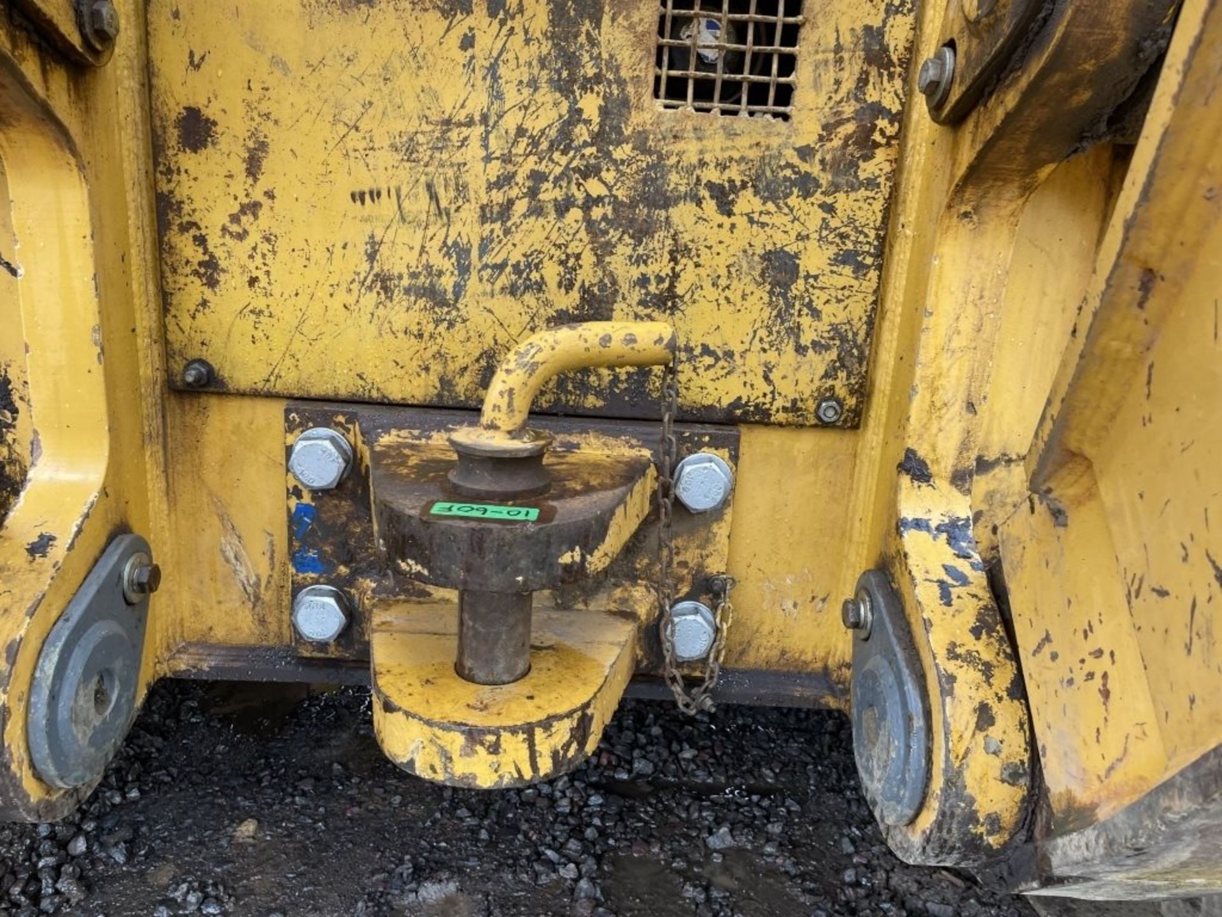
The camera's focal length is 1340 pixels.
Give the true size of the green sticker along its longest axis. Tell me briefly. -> Approximately 0.071 m.
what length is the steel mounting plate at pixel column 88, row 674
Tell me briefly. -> Best guess, 0.189 m.
